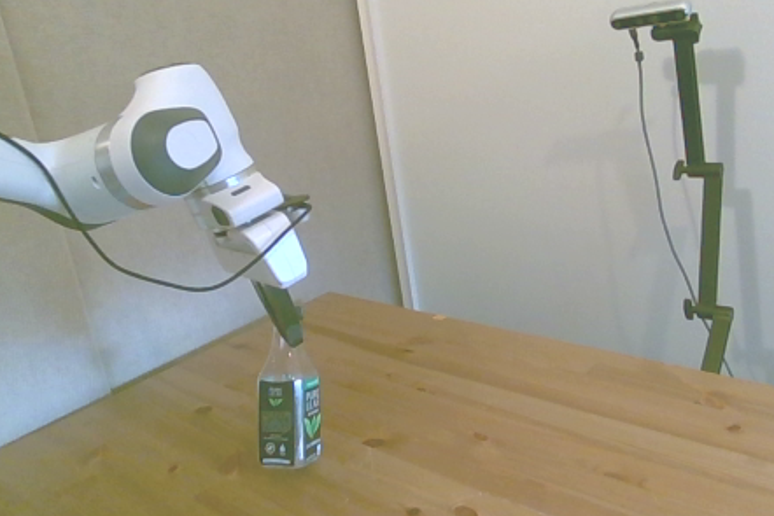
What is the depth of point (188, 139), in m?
0.672
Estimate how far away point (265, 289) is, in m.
0.800
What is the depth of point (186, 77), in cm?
71.7
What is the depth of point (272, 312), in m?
0.822
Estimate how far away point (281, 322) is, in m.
0.813
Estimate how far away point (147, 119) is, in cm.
64.8
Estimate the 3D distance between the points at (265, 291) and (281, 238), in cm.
10.9
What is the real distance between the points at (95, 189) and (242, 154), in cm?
15.8
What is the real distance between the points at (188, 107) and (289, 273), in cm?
19.8
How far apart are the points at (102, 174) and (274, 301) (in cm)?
24.2
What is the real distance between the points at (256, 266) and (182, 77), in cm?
21.4
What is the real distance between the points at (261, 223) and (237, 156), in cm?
8.7
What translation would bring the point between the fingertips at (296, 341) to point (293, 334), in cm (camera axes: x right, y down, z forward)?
-0.2, -1.1, -1.3
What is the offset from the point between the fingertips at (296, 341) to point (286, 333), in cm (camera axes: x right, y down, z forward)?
-0.9, -1.4, -1.9
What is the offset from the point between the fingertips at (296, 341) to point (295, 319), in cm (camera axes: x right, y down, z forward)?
0.1, -3.0, -1.6
